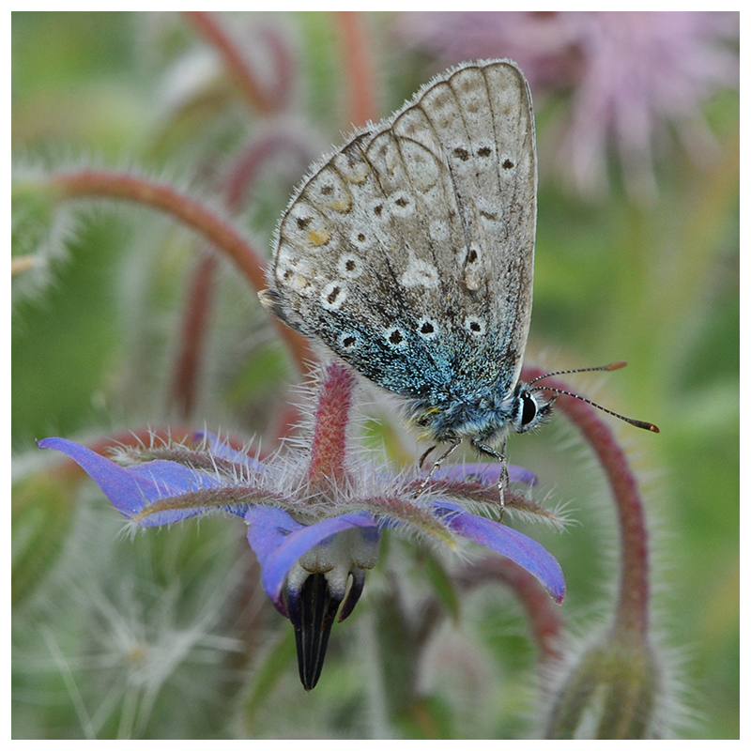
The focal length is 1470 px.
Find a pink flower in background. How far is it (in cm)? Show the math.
Position in the image: (606, 77)
Endpoints: (401, 29), (736, 85)
Size in the image = sqrt((736 - 401)^2 + (85 - 29)^2) = 340 px
True size: about 2.4 cm
Depth = focal length * true size / size in the image = 1470 * 2.4 / 340 = 10.4 cm
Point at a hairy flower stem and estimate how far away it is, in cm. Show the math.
Position in the image: (625, 513)
Endpoints: (563, 384), (646, 634)
Size in the image = sqrt((646 - 563)^2 + (634 - 384)^2) = 263 px
True size: about 1.3 cm
Depth = focal length * true size / size in the image = 1470 * 1.3 / 263 = 7.3 cm
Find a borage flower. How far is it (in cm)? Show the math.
Position in the image: (315, 513)
Endpoints: (41, 445), (556, 561)
Size in the image = sqrt((556 - 41)^2 + (561 - 445)^2) = 528 px
True size: about 2.4 cm
Depth = focal length * true size / size in the image = 1470 * 2.4 / 528 = 6.7 cm
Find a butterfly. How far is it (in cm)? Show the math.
Position in the image: (425, 258)
Endpoints: (425, 85), (433, 468)
Size in the image = sqrt((433 - 425)^2 + (468 - 85)^2) = 383 px
True size: about 1.8 cm
Depth = focal length * true size / size in the image = 1470 * 1.8 / 383 = 6.9 cm
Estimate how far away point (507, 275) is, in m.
0.070
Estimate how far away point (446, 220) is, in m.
0.069
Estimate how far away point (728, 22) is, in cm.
10.5
